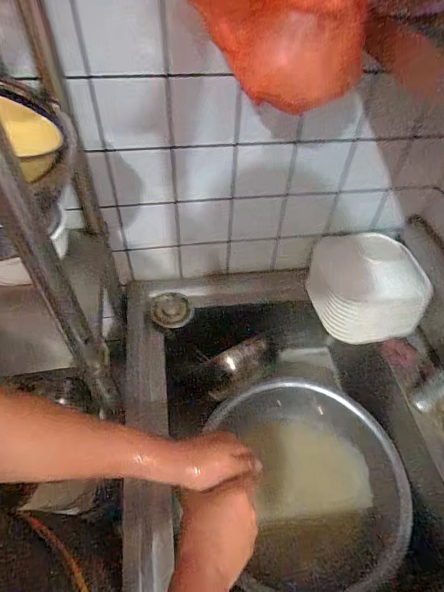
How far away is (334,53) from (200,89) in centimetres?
20.6

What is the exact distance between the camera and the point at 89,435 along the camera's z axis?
0.36 m

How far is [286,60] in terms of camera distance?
37.1cm

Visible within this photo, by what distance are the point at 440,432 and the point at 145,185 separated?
0.62m

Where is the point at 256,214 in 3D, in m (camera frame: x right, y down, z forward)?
(0.065, -0.152, 0.694)

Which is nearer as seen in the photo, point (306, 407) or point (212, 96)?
point (212, 96)

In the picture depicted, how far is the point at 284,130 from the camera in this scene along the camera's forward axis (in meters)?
0.57

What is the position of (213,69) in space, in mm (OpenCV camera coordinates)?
(-11, -294, 492)

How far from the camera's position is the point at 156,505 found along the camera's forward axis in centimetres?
48.8

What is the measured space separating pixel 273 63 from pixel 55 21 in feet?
0.83

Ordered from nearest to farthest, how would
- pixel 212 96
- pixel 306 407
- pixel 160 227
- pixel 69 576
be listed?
pixel 69 576
pixel 212 96
pixel 160 227
pixel 306 407

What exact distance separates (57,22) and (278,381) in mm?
647

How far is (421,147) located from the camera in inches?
24.16

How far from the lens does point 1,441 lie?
322 millimetres

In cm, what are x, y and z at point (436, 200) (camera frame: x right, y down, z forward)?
(38.6, -17.2, 67.2)

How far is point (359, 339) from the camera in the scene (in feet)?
2.20

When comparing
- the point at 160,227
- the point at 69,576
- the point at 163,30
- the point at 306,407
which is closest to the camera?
the point at 69,576

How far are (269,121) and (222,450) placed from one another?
1.516 feet

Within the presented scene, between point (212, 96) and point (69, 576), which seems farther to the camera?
point (212, 96)

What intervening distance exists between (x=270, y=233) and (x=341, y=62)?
36.6 centimetres

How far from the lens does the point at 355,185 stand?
66.4cm

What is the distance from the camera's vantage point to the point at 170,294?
74.8cm

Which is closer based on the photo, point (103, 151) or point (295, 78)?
point (295, 78)
